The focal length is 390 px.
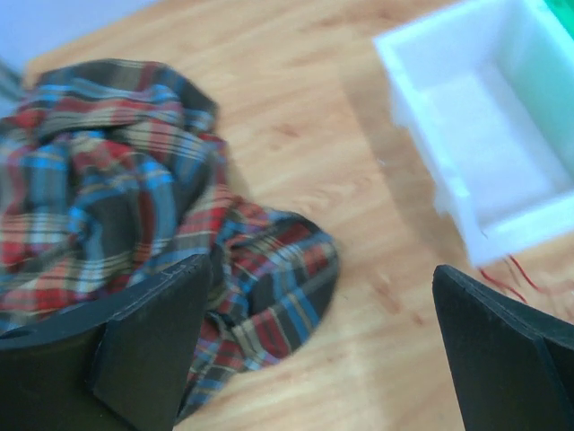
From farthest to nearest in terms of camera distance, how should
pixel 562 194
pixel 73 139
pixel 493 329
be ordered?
pixel 73 139 → pixel 562 194 → pixel 493 329

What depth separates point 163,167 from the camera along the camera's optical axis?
1.069 ft

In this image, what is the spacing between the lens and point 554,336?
7.4 cm

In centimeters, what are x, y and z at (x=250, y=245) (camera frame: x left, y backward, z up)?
(2.8, -31.8, -2.4)

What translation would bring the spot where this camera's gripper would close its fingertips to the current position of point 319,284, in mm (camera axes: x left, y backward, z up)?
(-13, -155, -34)

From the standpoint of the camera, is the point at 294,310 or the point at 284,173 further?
the point at 284,173

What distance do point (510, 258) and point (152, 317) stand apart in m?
0.278

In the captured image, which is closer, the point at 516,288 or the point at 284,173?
the point at 516,288

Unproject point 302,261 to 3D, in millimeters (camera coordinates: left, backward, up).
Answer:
(-13, -306, -36)

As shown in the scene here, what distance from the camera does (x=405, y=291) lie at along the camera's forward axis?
303 millimetres

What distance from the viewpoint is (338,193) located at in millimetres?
345

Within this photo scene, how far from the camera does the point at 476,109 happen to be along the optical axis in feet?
1.081

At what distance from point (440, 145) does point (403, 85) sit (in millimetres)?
53

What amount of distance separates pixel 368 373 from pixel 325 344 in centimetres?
4.0

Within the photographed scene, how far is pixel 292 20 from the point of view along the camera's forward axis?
16.59 inches

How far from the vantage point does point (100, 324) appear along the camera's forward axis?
0.084 meters

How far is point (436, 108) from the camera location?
340 mm

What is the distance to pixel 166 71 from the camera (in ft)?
1.359

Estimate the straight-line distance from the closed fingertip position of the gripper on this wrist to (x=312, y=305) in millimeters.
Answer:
165

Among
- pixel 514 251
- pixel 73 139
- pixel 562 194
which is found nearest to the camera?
pixel 514 251

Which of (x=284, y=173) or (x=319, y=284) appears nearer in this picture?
(x=319, y=284)

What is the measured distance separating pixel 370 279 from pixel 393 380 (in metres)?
0.078

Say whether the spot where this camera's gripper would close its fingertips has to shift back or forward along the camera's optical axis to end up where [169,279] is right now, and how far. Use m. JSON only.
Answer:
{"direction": "back", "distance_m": 0.030}

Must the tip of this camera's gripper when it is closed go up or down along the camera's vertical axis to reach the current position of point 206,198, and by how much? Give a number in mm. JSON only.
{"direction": "up", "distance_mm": 33}

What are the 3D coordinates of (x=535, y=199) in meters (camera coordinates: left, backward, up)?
(-0.200, -0.293, 0.013)

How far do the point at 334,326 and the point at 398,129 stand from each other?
0.184m

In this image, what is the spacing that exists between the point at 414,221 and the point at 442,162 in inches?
3.25
